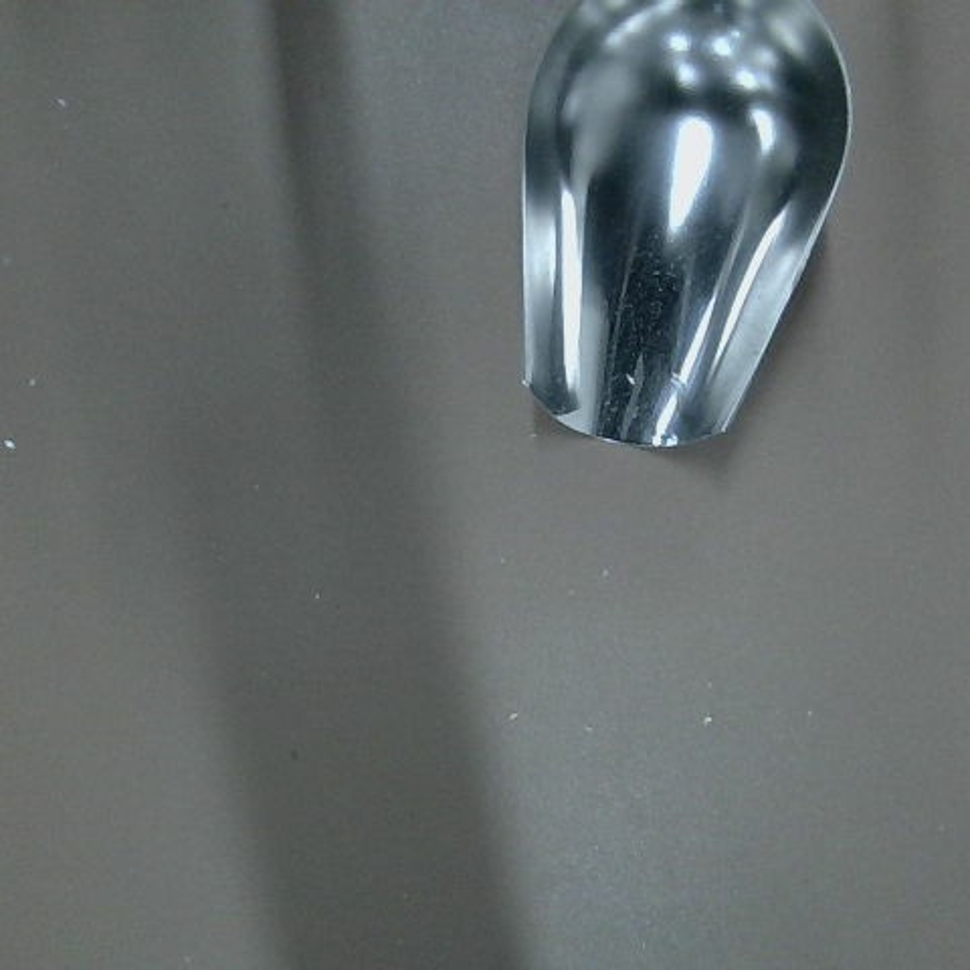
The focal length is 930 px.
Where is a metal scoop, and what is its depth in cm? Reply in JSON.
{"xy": [690, 132], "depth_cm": 28.5}
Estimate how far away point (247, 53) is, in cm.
31.4
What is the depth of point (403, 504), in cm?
32.5
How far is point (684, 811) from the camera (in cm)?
33.2
